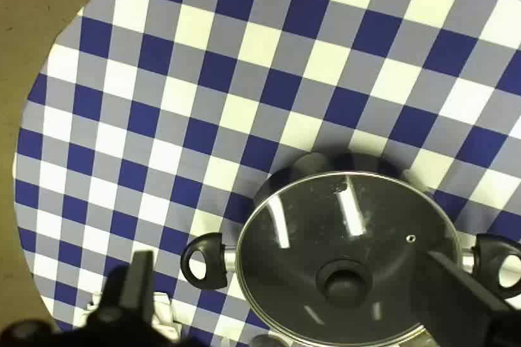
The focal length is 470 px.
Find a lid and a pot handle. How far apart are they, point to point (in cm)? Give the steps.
Lid: at (334, 235), depth: about 52.9 cm
Pot handle: at (207, 244), depth: about 57.9 cm
Difference in the image plane: about 14.3 cm
Depth difference = 57.9 - 52.9 = 5.0 cm
Distance = sqrt(difference in the image plane^2 + depth difference^2) = sqrt(14.3^2 + 5.0^2) = 15.1 cm
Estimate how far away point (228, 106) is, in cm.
59.8
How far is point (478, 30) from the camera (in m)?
0.499
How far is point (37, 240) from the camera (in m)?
0.778
